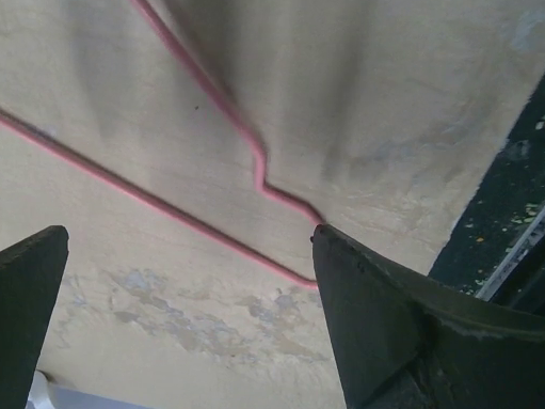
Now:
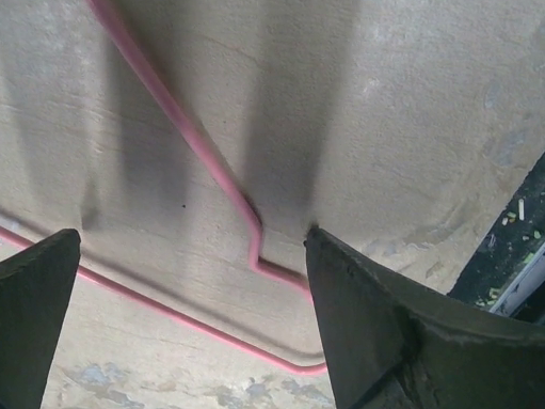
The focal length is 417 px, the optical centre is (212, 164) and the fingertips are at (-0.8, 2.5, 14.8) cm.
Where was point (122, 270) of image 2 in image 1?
[148, 177]
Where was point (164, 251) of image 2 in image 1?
[183, 157]
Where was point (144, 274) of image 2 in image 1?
[167, 182]
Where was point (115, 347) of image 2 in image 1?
[152, 254]
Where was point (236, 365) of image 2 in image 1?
[262, 276]
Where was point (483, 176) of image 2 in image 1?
[500, 64]
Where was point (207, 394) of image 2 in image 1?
[238, 304]
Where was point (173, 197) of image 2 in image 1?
[187, 98]
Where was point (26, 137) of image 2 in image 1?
[53, 45]
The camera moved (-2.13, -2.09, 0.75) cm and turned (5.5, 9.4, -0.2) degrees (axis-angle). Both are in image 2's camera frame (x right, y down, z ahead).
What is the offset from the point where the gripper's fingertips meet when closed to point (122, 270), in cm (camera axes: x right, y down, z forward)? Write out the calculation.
Same point in image 1: (148, 177)
Lens distortion: small
With the camera's turn undone = (148, 177) rotated by (-5.5, -9.4, 0.2) degrees = (75, 218)
Disparity in y = 218 - 270 = -52 px
Pixels from centre = 218 - 164 = 54 px
Depth = (focal length × move down - pixels from centre × move ahead) / disparity = (417 × (-2.09) - 54 × 0.75) / (-52) = (-871.53 - 40.5) / (-52) = -912.03 / (-52) = 17.5 cm
Right of the camera = (x - centre x) × depth / focal length = (122 - 212) × 17.5 / 417 = -3.8 cm
Down from the camera = (y - centre y) × depth / focal length = (270 - 164) × 17.5 / 417 = 4.4 cm
Offset = (right, down, depth) - fingertips = (-3.8, 4.4, 17.5) - (-0.8, 2.5, 14.8) = (-3.0, 1.9, 2.7) cm
If I closed now, would that point be between the fingertips? no
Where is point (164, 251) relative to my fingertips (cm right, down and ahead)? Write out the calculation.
Same point in image 1: (183, 157)
Lens distortion: small
With the camera's turn undone = (183, 157) rotated by (-5.5, -9.4, 0.2) degrees = (113, 197)
Disparity in y = 197 - 251 = -54 px
Pixels from centre = 197 - 164 = 33 px
Depth = (focal length × move down - pixels from centre × move ahead) / disparity = (417 × (-2.09) - 33 × 0.75) / (-54) = (-871.53 - 24.75) / (-54) = -896.28 / (-54) = 16.6 cm
Right of the camera = (x - centre x) × depth / focal length = (164 - 212) × 16.6 / 417 = -1.9 cm
Down from the camera = (y - centre y) × depth / focal length = (251 - 164) × 16.6 / 417 = 3.5 cm
Offset = (right, down, depth) - fingertips = (-1.9, 3.5, 16.6) - (-0.8, 2.5, 14.8) = (-1.1, 1.0, 1.8) cm
If I closed now, would that point be between the fingertips? no
